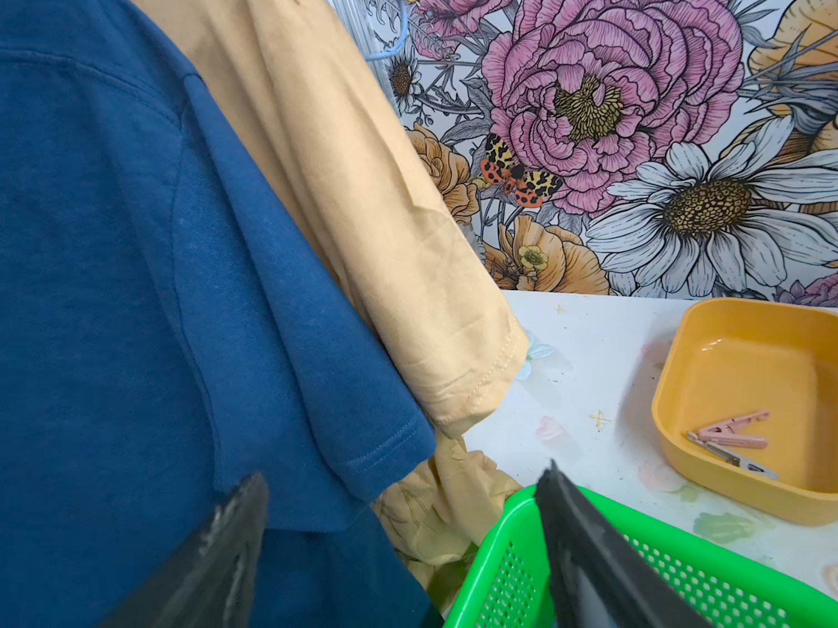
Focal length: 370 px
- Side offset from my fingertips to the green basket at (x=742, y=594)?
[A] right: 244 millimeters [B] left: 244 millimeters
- A
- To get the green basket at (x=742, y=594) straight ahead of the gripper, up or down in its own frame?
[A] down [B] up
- A
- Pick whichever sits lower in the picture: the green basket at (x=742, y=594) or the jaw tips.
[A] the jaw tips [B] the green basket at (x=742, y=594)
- B
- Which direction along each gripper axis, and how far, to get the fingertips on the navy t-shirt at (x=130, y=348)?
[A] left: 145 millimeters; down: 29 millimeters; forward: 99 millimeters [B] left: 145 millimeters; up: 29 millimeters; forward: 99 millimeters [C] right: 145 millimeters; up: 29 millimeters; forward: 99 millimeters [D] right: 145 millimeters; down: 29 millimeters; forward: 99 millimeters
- A
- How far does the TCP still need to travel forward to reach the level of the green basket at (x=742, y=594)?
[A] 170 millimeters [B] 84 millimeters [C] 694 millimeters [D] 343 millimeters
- B
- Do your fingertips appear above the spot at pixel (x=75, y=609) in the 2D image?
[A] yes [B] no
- A
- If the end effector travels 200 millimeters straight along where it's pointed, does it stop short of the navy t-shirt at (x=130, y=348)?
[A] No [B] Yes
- A
